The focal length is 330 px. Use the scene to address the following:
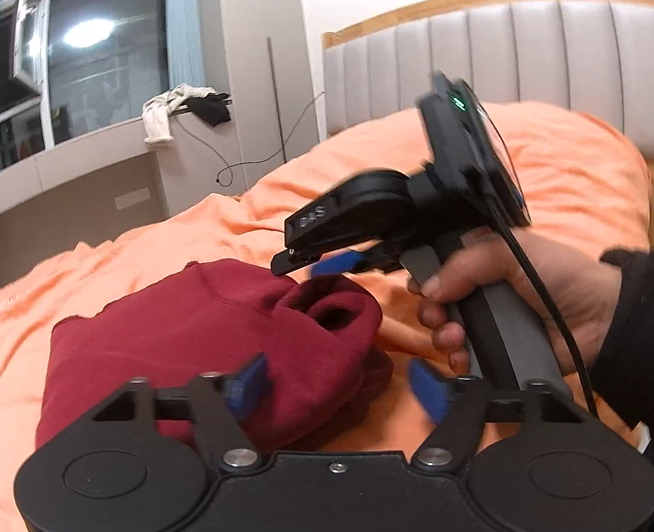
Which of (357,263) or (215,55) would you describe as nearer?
(357,263)

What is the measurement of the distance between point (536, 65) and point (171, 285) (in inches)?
40.44

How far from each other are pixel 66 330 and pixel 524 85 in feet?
3.686

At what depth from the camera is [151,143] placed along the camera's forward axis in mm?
1458

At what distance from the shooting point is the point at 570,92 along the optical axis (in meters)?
0.636

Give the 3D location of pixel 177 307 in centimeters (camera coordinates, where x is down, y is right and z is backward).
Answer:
(3.3, -12.7, -26.0)

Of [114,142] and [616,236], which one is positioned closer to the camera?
[616,236]

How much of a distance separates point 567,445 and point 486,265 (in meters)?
0.109

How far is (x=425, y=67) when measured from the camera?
0.989 m

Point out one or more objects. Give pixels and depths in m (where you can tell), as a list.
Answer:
- orange bedsheet (556, 163): 0.396 m
- padded grey headboard (511, 43): 0.707 m
- dark red knitted garment (211, 331)
- bed (578, 163): 0.385 m
- trailing cable (245, 163)
- white cloth (159, 114): 1.433 m

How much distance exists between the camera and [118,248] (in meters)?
0.566

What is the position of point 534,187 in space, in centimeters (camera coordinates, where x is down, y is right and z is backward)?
(-11.0, 27.6, -37.6)

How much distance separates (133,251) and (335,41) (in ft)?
4.499

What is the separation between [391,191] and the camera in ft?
0.536

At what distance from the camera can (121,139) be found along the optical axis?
4.556 ft

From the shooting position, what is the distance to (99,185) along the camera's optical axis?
177.1 centimetres

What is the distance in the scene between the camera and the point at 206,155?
1.678 meters

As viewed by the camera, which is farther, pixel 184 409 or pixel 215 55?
pixel 215 55
